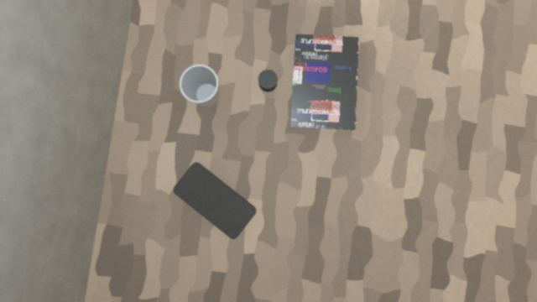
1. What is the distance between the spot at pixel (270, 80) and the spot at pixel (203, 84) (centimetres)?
13.3
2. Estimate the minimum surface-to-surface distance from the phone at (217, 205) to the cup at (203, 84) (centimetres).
10.9
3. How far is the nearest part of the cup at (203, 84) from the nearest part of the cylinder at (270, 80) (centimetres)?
7.5
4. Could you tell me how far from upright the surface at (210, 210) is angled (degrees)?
90
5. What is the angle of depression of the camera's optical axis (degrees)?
85
